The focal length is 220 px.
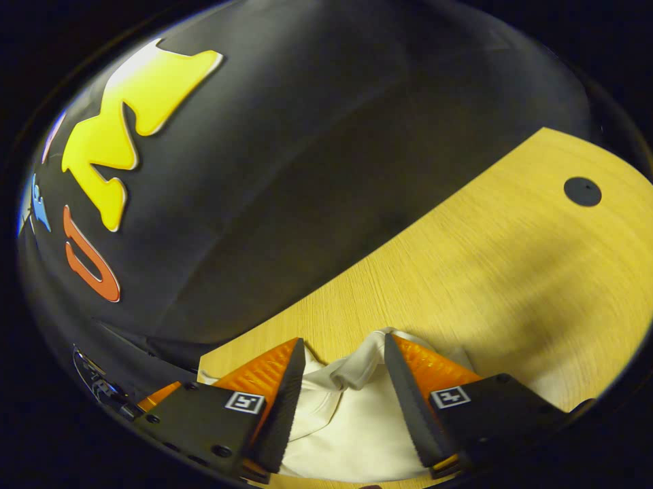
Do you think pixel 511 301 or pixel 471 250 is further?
pixel 471 250

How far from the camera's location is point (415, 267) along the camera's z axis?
25.4 centimetres

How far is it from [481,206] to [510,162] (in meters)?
0.121

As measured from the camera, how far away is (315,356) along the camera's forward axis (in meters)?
0.262

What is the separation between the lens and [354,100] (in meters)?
0.196

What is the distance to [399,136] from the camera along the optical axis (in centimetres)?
22.7

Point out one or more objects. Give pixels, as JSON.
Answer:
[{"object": "garment", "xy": [347, 420]}]

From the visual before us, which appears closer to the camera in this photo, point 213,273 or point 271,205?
point 271,205

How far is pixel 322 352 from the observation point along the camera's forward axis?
0.859 ft

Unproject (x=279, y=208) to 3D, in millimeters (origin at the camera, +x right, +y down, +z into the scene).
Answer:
(-62, -53, 277)

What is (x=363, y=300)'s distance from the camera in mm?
278

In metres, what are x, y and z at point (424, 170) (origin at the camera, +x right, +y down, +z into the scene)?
(0.130, -0.115, 0.256)

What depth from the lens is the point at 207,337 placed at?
0.482 meters

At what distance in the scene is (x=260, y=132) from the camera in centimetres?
21.1

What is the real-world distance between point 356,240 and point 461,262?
0.514 ft

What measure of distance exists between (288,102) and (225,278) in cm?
31.9

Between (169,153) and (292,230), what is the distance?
217 millimetres

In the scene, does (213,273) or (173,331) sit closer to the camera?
(213,273)
